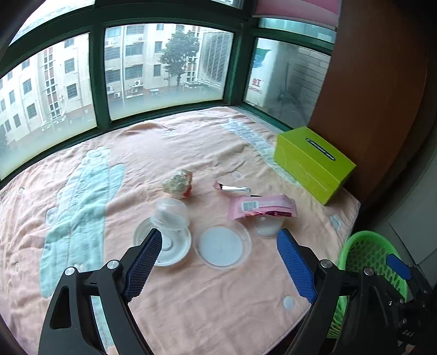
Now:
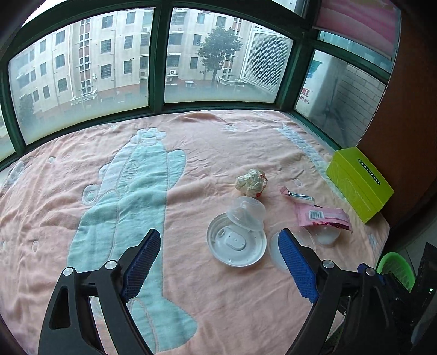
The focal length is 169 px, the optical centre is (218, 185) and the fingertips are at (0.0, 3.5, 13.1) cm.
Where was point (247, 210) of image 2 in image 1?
[165, 211]
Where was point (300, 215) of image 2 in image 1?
[232, 208]
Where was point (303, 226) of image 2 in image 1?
[234, 219]
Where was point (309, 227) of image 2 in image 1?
[242, 219]
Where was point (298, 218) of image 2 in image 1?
[230, 211]
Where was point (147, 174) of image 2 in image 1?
[92, 191]
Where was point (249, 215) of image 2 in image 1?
[168, 216]
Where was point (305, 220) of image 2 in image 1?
[237, 213]
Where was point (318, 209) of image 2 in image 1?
[253, 199]
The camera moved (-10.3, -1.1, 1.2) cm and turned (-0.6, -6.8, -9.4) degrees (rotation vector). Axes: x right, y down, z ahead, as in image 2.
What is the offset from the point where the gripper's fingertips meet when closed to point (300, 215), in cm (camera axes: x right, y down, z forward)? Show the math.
Match in image 1: (232, 208)
Lens distortion: too large to triangulate
Estimated depth ~ 30.3 cm
Right of the camera ~ 16.3 cm
Down from the camera ~ 5.8 cm
Offset = (right, down, depth) - fingertips = (16.3, 5.8, 30.3) - (0.0, 3.5, 13.1) = (16.3, 2.3, 17.2) cm
Between the fingers? no
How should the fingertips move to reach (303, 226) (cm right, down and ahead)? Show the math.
Match in image 1: (234, 219)
Lens distortion: too large to triangulate
Estimated depth ~ 28.0 cm
Right of the camera ~ 15.9 cm
Down from the camera ~ 7.6 cm
Offset = (right, down, depth) - fingertips = (15.9, 7.6, 28.0) - (0.0, 3.5, 13.1) = (15.9, 4.1, 14.9) cm
Between the fingers? no
